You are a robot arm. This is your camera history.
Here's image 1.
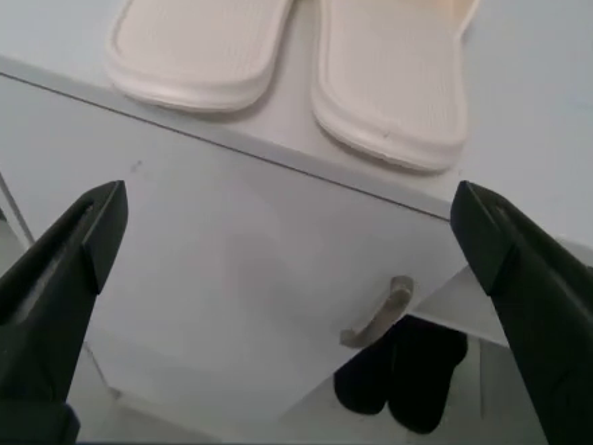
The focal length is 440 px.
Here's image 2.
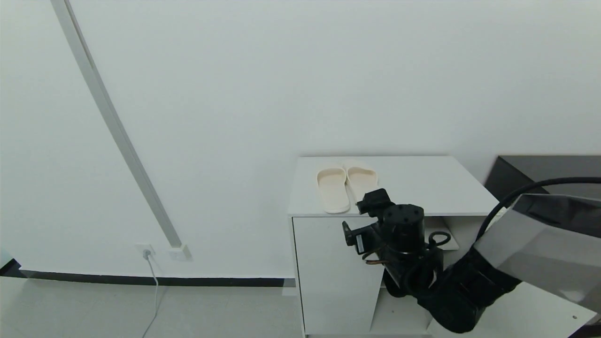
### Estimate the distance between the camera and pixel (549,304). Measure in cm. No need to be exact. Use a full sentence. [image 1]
The camera sees pixel (549,304) at a depth of 9 cm.

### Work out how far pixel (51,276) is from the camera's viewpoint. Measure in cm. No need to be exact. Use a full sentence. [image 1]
The camera sees pixel (51,276) at a depth of 8 cm.

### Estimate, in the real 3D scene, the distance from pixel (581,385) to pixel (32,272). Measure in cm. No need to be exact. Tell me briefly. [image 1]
Straight-line distance, pixel (581,385) to pixel (32,272): 10 cm.

